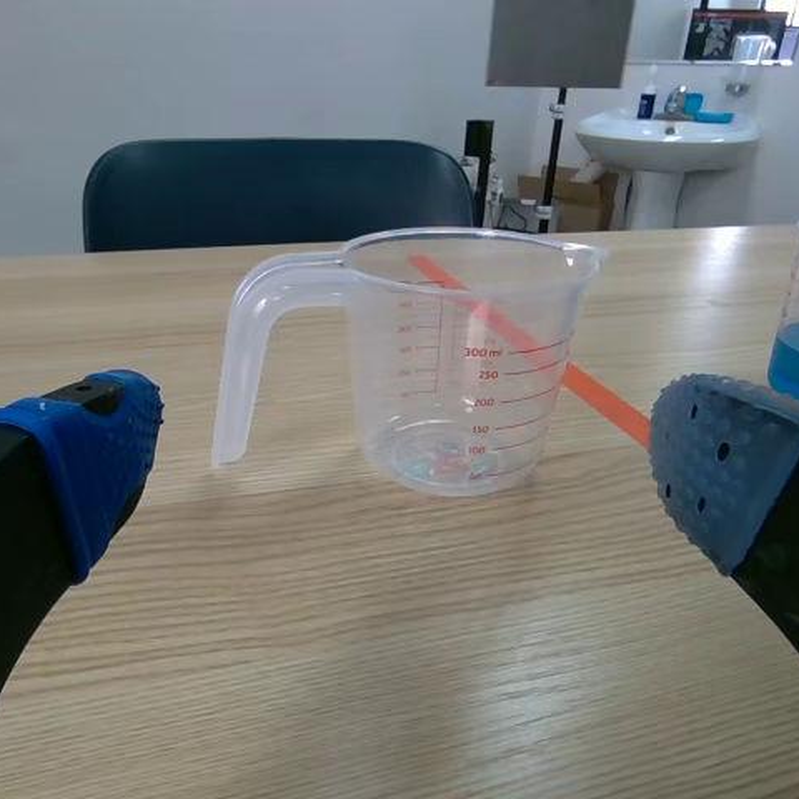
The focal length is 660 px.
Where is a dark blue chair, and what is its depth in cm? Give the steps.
Location: (272, 193)
Edge pixels: (84, 198), (468, 181)
Apparent size = √((468 - 84)² + (198 - 181)²) = 384 px
Physical size ≈ 42.7 cm
Distance = focal length × physical size / apparent size = 660 × 42.7 / 384 = 73.4 cm
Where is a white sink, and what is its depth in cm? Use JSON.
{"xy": [666, 125], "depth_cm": 216.2}
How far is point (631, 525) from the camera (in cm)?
23.7
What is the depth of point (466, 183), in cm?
76.8
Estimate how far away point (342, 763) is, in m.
0.153
